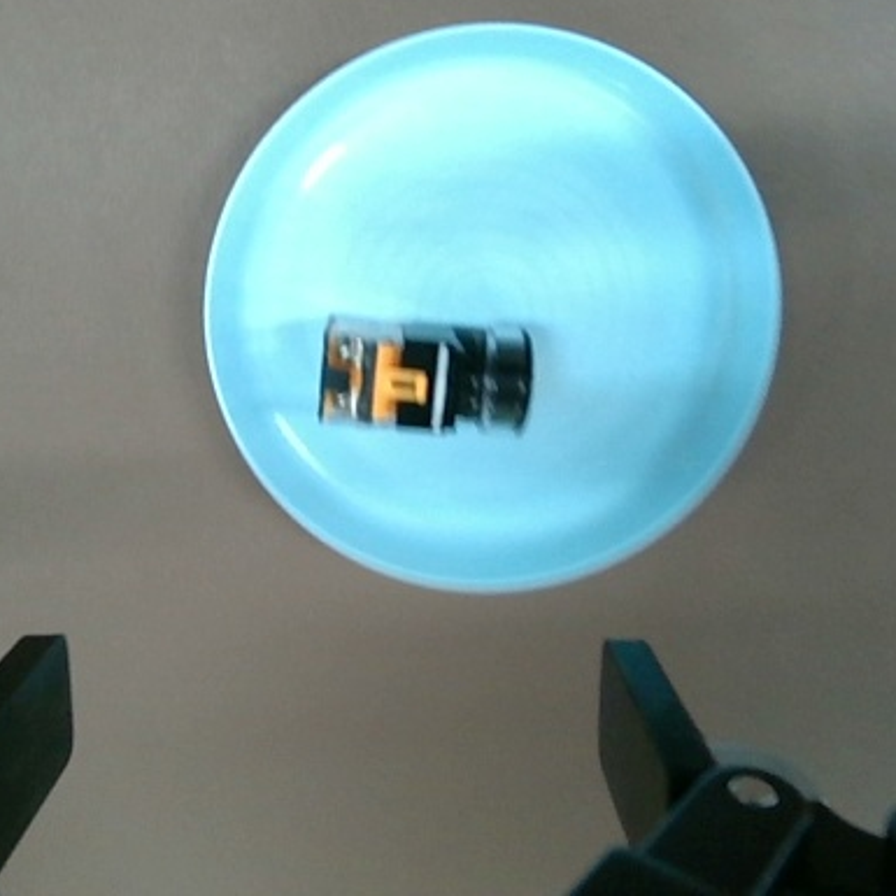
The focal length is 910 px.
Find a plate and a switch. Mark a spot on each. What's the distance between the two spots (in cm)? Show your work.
Plate: at (571, 175), depth ≈ 29.4 cm
Switch: at (424, 378), depth ≈ 27.5 cm
Offset across the image ≈ 8.1 cm
Depth offset = 29.4 - 27.5 = 1.9 cm
Distance = √(offset across the image² + depth offset²) = √(8.1² + 1.9²) = 8.3 cm
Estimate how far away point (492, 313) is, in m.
0.305
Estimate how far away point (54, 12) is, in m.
0.292
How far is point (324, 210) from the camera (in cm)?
29.7
